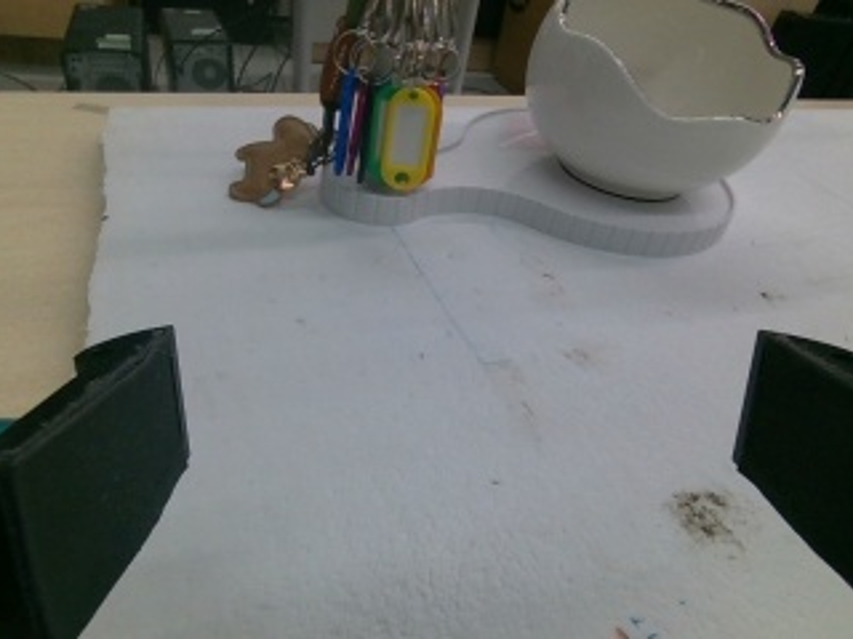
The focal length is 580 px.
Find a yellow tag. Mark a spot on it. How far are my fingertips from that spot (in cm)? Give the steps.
Where the fingertips would meet: at (452, 357), depth ~ 11.4 cm
Yellow tag: at (411, 107), depth ~ 25.9 cm
Forward = object depth - fingertip depth = 25.9 - 11.4 = 14.5 cm
Right of the fingertips ~ -0.6 cm
Down from the fingertips ~ -10.3 cm
Distance = sqrt(forward**2 + right**2 + down**2) = sqrt(14.5**2 + (-0.6)**2 + (-10.3)**2) = 17.8 cm
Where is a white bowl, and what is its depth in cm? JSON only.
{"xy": [662, 83], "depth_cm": 35.9}
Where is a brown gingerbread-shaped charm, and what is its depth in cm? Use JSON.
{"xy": [278, 153], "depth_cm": 29.6}
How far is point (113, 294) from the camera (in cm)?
22.6
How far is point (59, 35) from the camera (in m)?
1.962
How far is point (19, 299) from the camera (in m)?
0.242
